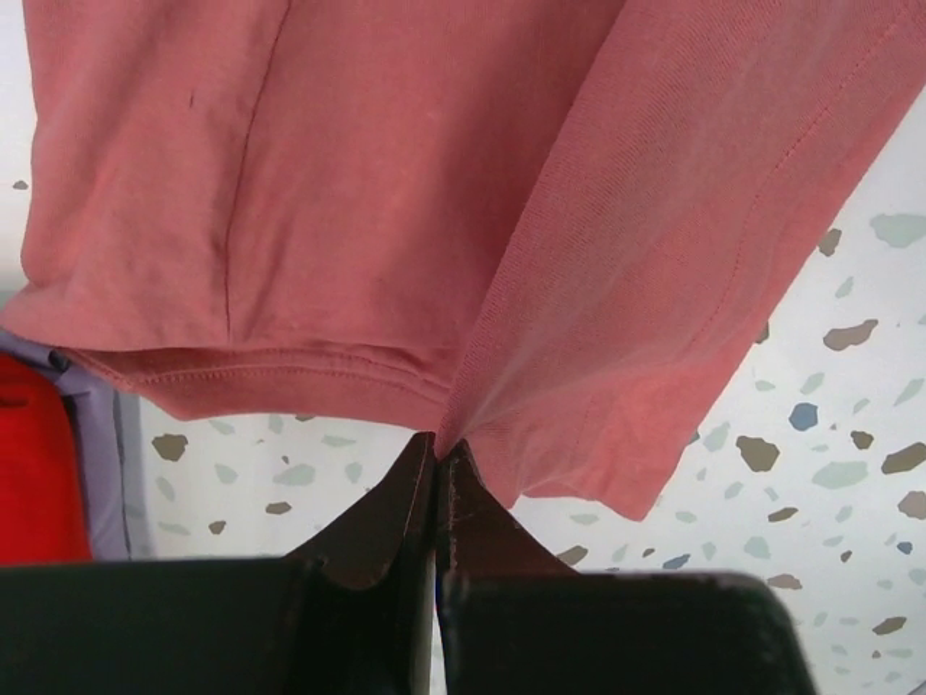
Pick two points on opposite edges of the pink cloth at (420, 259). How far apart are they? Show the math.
Real size ≈ 27.8 cm
Endpoints: (23, 259), (805, 259)
Size in pixels = 805 - 23 = 782 px
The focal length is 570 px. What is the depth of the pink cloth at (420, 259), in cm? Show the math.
Depth = focal length * real size / size in pixels = 570 * 27.8 / 782 = 20.3 cm
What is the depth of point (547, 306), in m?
0.143
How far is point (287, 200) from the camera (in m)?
0.193
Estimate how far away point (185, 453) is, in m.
0.260
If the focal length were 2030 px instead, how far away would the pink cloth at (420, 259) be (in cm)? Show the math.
Depth = focal length * real size / size in pixels = 2030 * 27.8 / 782 = 72.2 cm
